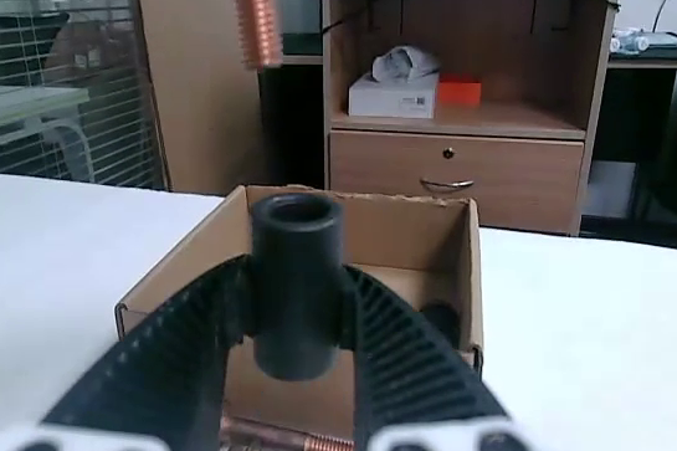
The real-world width of the sleeve located at column 296, row 280 is close to 1.9 cm.
Comparing the box located at column 415, row 237 and the sleeve located at column 296, row 280, the smaller distance from the camera belongs to the sleeve.
The span of the sleeve located at column 296, row 280 along its longest direction is 4.1 cm.
